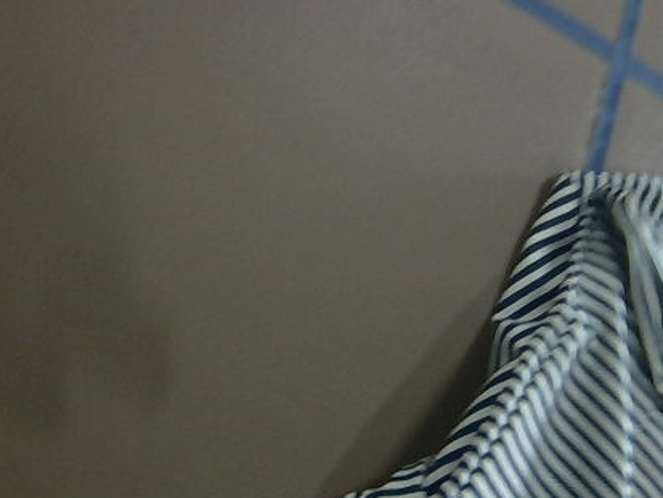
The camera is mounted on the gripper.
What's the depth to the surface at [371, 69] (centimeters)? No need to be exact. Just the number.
27
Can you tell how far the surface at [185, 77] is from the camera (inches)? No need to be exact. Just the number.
9
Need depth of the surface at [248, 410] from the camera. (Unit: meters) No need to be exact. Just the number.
0.24
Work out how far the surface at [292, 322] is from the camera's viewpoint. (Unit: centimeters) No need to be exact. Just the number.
25
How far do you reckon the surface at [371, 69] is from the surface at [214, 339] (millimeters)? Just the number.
112
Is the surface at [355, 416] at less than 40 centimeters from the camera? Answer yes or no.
Yes
